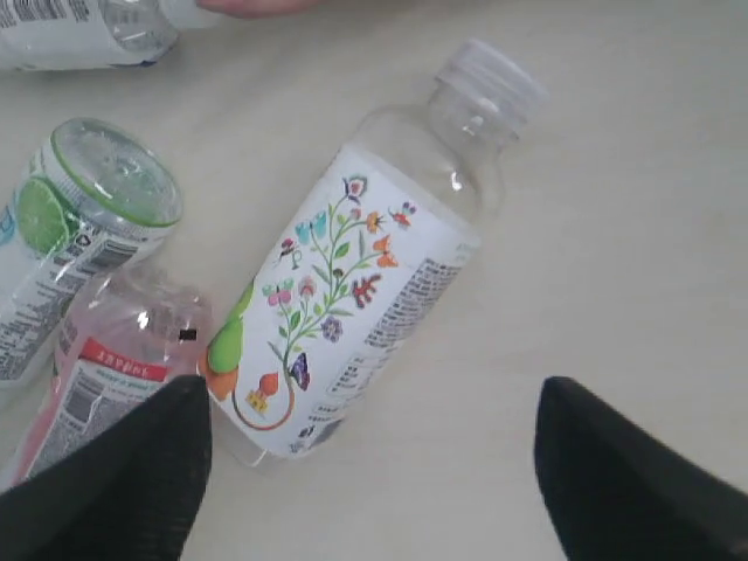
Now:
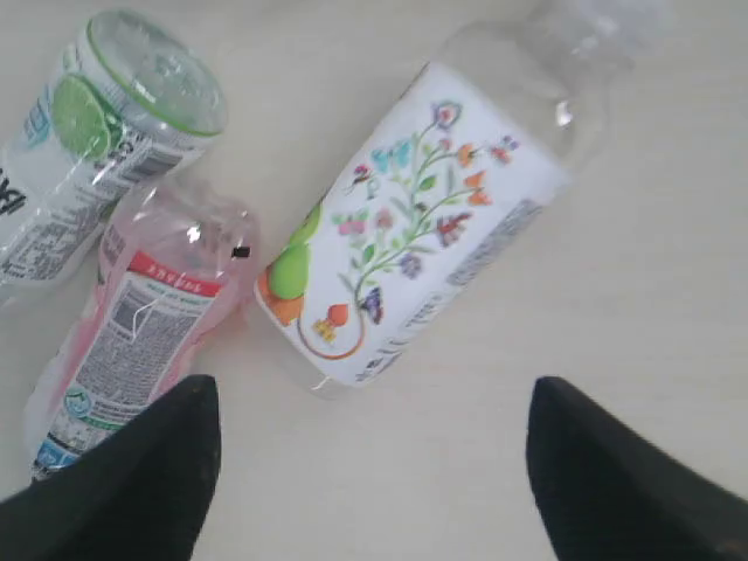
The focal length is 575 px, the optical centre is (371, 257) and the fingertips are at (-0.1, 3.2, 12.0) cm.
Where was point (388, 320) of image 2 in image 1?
[315, 385]
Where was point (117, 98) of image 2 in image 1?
[74, 196]
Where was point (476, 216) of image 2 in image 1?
[386, 277]
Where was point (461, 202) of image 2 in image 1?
[372, 265]
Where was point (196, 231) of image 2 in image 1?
[146, 317]
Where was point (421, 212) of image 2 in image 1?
[338, 277]
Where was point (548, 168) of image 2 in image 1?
[446, 229]
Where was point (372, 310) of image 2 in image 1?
[299, 376]
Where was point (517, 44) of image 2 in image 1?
[417, 125]
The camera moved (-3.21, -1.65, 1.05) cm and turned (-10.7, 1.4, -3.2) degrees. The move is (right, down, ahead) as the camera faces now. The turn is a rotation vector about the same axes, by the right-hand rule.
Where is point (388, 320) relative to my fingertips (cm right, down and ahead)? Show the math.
In image 1: (315, 385)
Lens distortion: small
Without the rotation = (315, 385) rotated by (10.7, -1.4, 3.2) degrees = (298, 272)
Disparity in x = 298 - 388 = -90 px
Pixels from centre = 298 - 371 = -73 px
Depth = (focal length · move right - pixels from centre · move ahead) / disparity = (575 · (-3.21) - (-73) · 1.05) / (-90) = (-1845.75 - (-76.65)) / (-90) = -1769.1 / (-90) = 19.7 cm
Right of the camera = (x - centre x) · depth / focal length = (388 - 371) · 19.7 / 575 = 0.6 cm
Down from the camera = (y - centre y) · depth / focal length = (320 - 257) · 19.7 / 575 = 2.2 cm
Offset = (right, down, depth) - fingertips = (0.6, 2.2, 19.7) - (-0.1, 3.2, 12.0) = (0.7, -1.0, 7.7) cm
Between the fingers? no
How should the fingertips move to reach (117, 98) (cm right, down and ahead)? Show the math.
In image 1: (74, 196)
Lens distortion: small
Without the rotation = (74, 196) rotated by (10.7, -1.4, 3.2) degrees = (50, 64)
Disparity in x = 50 - 117 = -67 px
Pixels from centre = 50 - 371 = -321 px
Depth = (focal length · move right - pixels from centre · move ahead) / disparity = (575 · (-3.21) - (-321) · 1.05) / (-67) = (-1845.75 - (-337.05)) / (-67) = -1508.7 / (-67) = 22.5 cm
Right of the camera = (x - centre x) · depth / focal length = (117 - 371) · 22.5 / 575 = -9.9 cm
Down from the camera = (y - centre y) · depth / focal length = (98 - 257) · 22.5 / 575 = -6.2 cm
Offset = (right, down, depth) - fingertips = (-9.9, -6.2, 22.5) - (-0.1, 3.2, 12.0) = (-9.8, -9.4, 10.5) cm
Between the fingers? no
